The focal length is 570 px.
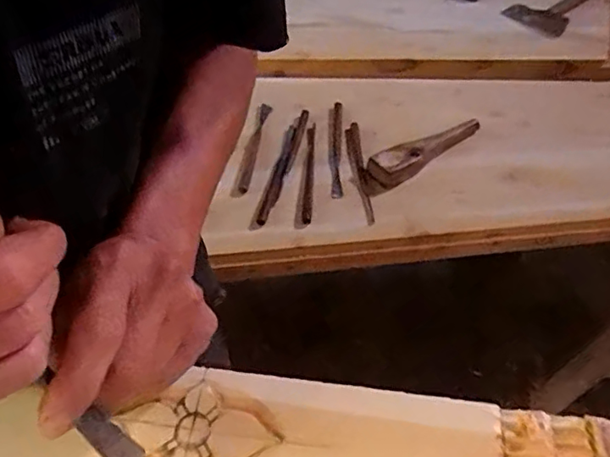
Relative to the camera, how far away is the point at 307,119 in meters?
1.198

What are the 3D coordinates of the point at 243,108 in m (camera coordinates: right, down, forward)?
(-0.051, -0.099, 0.470)

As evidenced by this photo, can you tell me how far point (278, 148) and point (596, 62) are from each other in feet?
2.935

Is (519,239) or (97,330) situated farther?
(519,239)

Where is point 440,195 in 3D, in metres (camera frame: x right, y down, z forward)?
(0.268, -0.065, 1.128)

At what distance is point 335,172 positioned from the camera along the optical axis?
1106 millimetres

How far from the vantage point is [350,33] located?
1677mm

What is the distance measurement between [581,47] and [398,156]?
738 millimetres

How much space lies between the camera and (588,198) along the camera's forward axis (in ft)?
3.818

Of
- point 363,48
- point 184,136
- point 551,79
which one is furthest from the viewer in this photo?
point 363,48

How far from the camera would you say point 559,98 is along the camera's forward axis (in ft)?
4.670

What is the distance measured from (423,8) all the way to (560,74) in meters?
0.434

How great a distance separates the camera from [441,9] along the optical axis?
1.616 metres

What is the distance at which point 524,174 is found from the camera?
121.0 centimetres

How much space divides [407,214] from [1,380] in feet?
2.947

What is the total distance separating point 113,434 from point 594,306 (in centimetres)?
173.4

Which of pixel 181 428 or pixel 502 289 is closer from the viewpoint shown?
pixel 181 428

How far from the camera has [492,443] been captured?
0.963 feet

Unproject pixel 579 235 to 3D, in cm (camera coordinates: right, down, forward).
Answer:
(52.6, 1.4, 109.3)

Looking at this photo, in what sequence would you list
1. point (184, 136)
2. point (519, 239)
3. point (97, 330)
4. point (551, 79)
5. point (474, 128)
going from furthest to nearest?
1. point (551, 79)
2. point (474, 128)
3. point (519, 239)
4. point (184, 136)
5. point (97, 330)

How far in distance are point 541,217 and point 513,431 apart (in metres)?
0.893

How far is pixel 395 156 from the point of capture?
1100mm

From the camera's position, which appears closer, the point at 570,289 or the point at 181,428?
the point at 181,428
